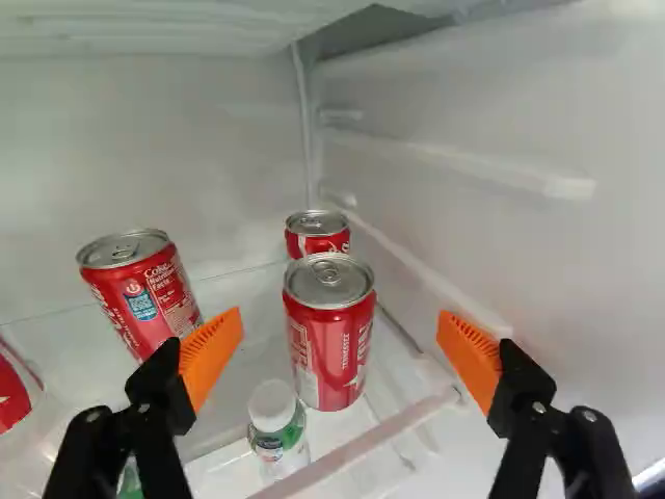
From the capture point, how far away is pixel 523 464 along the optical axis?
8.3 cm

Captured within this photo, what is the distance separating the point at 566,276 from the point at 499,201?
0.156 feet

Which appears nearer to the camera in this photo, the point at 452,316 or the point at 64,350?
the point at 452,316

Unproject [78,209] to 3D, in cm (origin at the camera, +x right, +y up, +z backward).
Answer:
(-27.4, 5.2, -25.0)

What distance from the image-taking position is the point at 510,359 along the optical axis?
121 mm

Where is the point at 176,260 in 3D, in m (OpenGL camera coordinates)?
(-0.125, 0.000, -0.186)

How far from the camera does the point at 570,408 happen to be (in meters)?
0.12

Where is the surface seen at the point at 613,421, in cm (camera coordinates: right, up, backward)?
(12.4, -7.4, -10.9)

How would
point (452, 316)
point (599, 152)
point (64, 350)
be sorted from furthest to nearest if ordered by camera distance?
point (64, 350) → point (452, 316) → point (599, 152)

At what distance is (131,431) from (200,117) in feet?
0.95

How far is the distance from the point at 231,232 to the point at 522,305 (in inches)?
12.64

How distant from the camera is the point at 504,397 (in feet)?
0.36

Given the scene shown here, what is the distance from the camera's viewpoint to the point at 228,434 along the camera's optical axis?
318 millimetres

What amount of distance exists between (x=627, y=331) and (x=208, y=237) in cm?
37.1

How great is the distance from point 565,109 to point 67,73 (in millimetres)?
368

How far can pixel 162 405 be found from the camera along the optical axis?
10.5 cm

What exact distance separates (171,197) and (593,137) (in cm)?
35.2

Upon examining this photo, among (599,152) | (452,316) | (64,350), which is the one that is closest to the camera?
(599,152)

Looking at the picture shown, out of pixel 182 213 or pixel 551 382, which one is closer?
pixel 551 382

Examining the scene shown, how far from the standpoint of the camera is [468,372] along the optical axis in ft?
0.47

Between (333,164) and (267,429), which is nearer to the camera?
(267,429)

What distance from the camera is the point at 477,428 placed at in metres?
0.18

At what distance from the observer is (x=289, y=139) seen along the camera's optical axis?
12.38 inches
